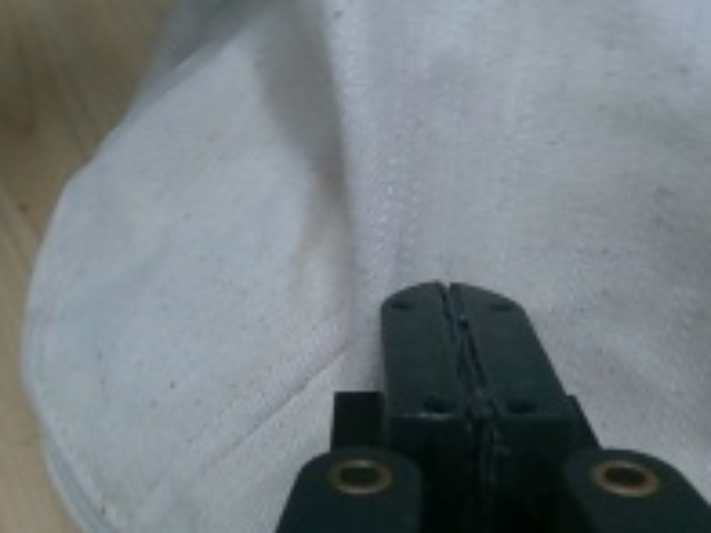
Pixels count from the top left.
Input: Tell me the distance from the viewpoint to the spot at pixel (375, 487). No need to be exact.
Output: Roughly 7cm.
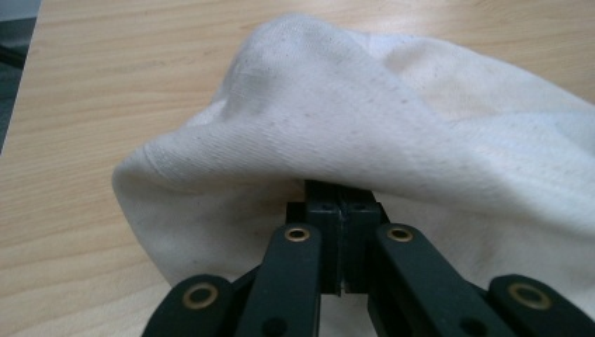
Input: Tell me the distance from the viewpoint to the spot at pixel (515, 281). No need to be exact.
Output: Roughly 6cm.
